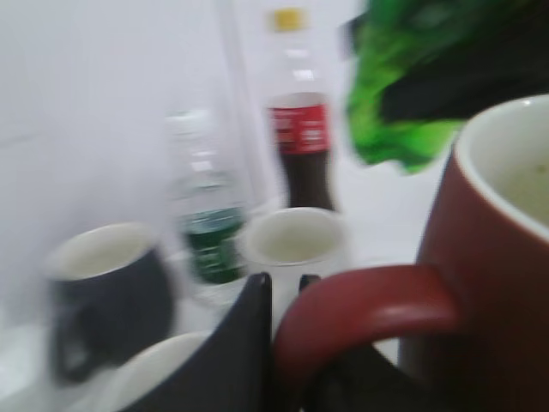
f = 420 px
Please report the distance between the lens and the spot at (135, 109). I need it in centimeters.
42.4 cm
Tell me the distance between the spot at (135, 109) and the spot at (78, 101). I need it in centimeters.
5.6 cm
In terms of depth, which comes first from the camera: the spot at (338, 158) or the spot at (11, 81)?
the spot at (11, 81)
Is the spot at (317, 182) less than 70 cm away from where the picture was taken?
yes
